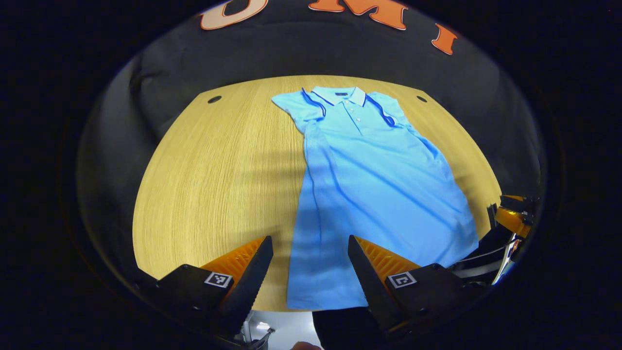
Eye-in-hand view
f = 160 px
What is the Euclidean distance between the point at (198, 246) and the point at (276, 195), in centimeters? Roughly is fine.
Approx. 16 cm.
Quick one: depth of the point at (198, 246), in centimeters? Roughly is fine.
Approx. 17 cm.
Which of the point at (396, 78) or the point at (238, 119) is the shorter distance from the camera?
The point at (238, 119).
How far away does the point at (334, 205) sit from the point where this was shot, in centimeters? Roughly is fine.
Approx. 22 cm.
